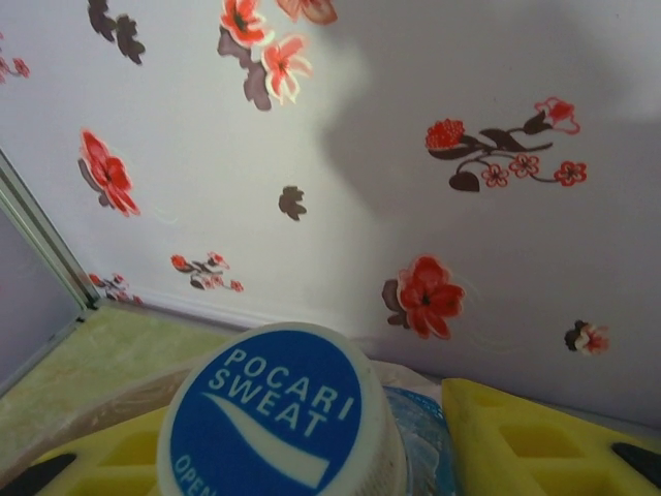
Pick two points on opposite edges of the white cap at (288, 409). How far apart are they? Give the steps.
True span ≈ 3.6 cm
Opposite edges: (169, 409), (389, 409)
Apparent span = 389 - 169 = 220 px
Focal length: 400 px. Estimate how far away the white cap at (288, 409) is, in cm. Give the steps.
Distance = focal length × true span / apparent span = 400 × 3.6 / 220 = 6.5 cm
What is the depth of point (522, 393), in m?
0.460
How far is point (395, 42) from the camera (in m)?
0.293
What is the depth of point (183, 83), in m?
0.383
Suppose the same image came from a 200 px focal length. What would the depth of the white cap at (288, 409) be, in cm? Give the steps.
Distance = focal length × true span / apparent span = 200 × 3.6 / 220 = 3.3 cm
